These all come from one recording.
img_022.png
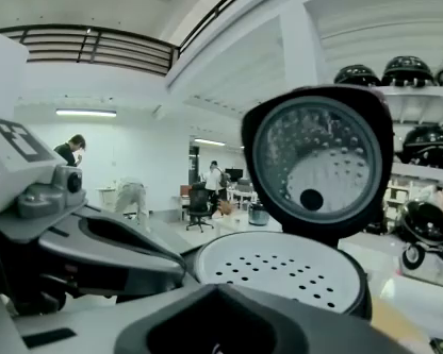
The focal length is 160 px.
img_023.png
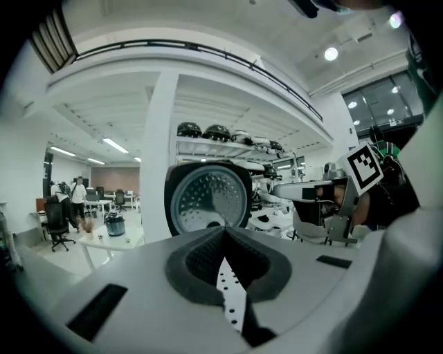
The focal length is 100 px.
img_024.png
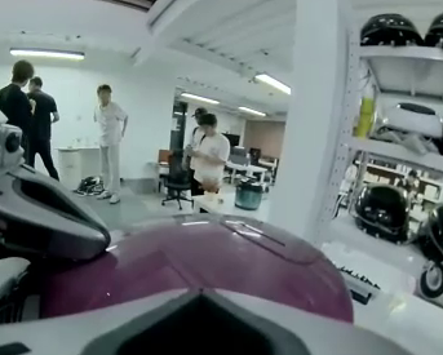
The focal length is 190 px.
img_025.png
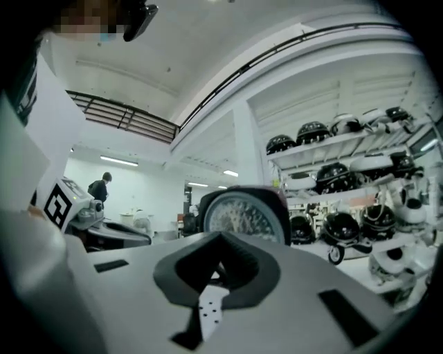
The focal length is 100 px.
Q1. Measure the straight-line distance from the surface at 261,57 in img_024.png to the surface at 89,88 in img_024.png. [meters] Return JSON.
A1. {"value_m": 3.12}

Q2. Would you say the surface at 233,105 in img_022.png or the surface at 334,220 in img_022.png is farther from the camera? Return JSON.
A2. {"value": "surface at 233,105 in img_022.png"}

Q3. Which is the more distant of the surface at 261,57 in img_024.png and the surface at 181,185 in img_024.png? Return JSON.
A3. {"value": "surface at 181,185 in img_024.png"}

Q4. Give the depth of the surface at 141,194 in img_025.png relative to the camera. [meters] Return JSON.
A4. {"value_m": 3.07}

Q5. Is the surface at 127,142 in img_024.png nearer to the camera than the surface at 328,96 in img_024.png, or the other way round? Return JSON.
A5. {"value": "surface at 328,96 in img_024.png"}

